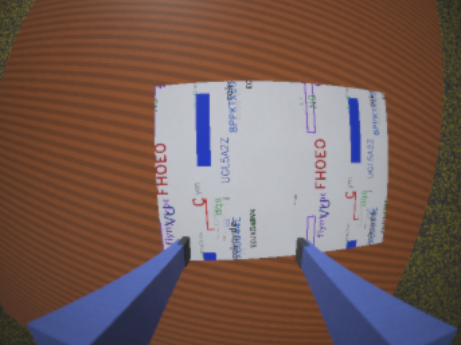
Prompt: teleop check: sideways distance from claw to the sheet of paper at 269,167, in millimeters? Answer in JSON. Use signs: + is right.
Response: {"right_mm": 29}

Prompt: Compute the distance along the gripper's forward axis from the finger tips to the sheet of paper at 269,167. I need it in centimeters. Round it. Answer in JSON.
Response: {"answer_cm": 11}

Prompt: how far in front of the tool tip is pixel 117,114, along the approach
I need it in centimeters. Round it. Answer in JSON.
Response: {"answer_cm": 10}

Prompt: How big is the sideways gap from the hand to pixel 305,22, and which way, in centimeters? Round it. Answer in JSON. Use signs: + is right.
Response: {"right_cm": 8}

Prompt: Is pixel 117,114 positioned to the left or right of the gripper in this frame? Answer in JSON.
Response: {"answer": "left"}

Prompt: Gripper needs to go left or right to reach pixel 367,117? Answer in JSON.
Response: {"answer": "right"}

